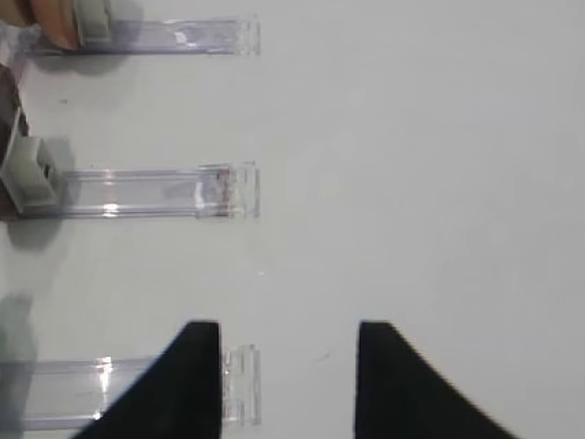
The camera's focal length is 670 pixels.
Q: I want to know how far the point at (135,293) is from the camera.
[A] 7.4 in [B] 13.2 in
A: B
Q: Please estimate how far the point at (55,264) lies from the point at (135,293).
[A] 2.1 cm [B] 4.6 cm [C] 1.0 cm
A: B
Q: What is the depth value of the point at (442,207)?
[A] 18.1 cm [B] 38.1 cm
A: B
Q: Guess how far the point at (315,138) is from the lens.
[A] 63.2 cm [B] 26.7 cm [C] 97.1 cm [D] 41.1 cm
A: D
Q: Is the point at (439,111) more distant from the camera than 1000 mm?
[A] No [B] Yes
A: A
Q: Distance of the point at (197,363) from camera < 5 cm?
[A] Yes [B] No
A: B
